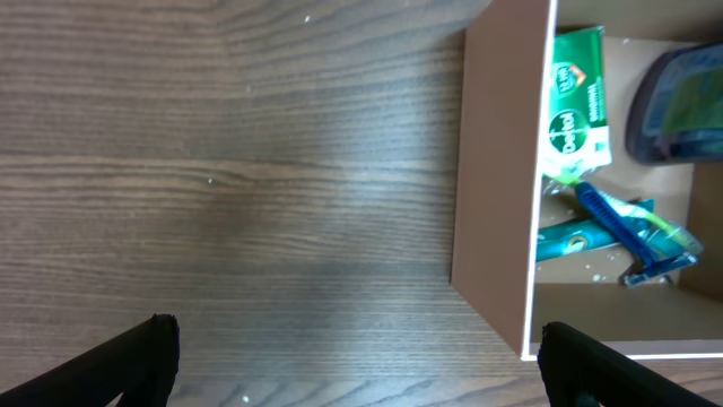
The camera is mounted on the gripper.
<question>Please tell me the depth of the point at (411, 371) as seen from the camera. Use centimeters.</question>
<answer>28 cm</answer>
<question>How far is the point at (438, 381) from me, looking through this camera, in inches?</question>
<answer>11 in</answer>
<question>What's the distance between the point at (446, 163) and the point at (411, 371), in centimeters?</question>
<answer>16 cm</answer>
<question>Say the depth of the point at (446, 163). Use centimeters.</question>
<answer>26 cm</answer>
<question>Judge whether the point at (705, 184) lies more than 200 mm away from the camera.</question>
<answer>yep</answer>
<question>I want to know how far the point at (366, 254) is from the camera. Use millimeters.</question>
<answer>263 mm</answer>
